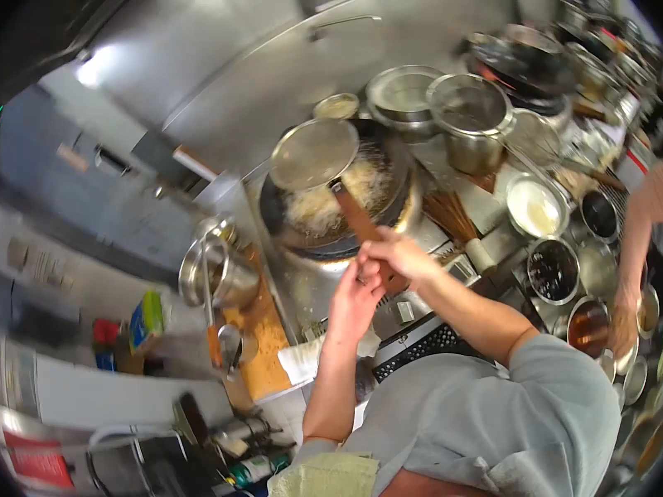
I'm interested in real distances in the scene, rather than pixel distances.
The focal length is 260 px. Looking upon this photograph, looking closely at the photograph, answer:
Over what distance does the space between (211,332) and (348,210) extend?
1.419ft

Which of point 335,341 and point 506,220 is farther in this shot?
point 506,220

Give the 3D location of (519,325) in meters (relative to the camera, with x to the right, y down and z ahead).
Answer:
(0.290, 0.118, 0.298)

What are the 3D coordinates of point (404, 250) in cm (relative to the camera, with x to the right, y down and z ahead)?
(10.0, 0.2, 34.0)

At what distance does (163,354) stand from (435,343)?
69.70 inches

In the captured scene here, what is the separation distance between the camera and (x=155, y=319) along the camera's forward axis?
1373 mm

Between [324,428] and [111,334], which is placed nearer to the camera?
[324,428]

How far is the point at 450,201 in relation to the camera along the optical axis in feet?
2.070

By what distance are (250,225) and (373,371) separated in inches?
38.09

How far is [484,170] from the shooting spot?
0.627 m

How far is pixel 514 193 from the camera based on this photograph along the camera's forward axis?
1.668 ft

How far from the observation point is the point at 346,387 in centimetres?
37.8

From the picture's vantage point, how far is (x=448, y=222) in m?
0.653

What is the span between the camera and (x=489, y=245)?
0.577 metres

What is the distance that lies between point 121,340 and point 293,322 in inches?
65.44

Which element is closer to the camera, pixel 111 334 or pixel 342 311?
pixel 342 311

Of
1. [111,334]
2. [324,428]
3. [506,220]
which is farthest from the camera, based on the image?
[111,334]

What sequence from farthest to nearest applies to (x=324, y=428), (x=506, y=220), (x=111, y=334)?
(x=111, y=334) > (x=506, y=220) > (x=324, y=428)

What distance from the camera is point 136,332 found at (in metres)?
1.321

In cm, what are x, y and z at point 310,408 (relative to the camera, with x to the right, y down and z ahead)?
(-3.6, 27.6, 37.4)

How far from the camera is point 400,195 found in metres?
0.661

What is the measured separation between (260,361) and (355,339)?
462mm

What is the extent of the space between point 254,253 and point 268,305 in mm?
199
